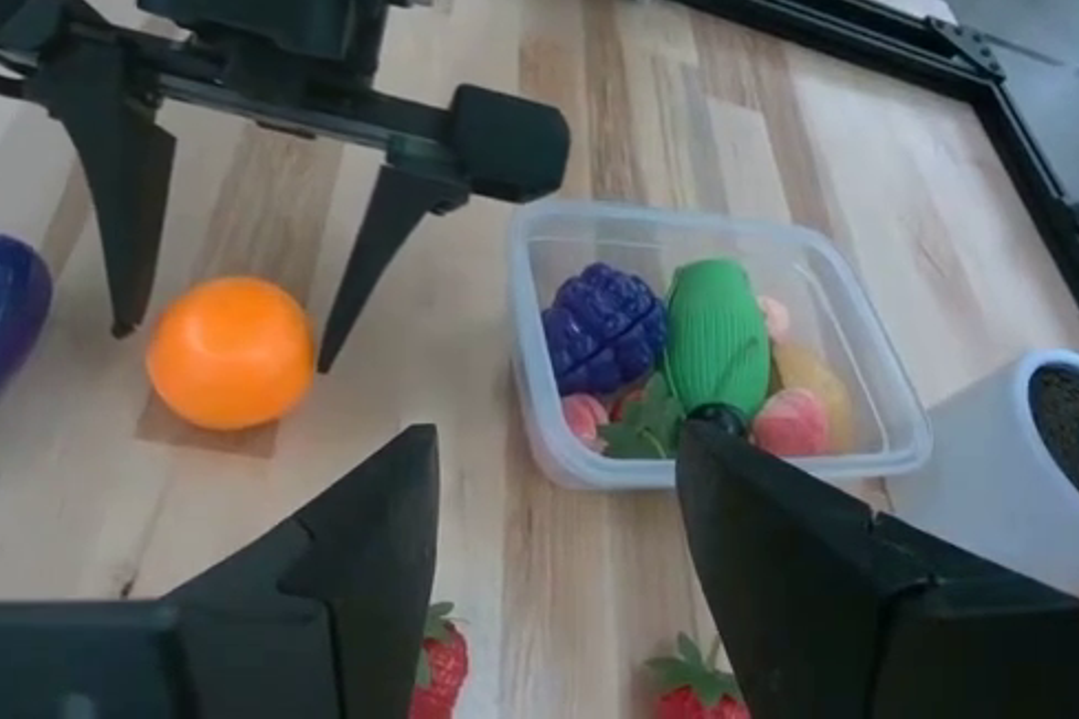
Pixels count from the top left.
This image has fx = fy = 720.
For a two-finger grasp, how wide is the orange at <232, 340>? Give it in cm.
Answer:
approx. 5.2 cm
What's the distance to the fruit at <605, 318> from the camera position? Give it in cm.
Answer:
approx. 28.0 cm
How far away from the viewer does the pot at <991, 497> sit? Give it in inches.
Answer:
approx. 11.3 in
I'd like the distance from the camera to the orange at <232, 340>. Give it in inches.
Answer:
approx. 8.9 in
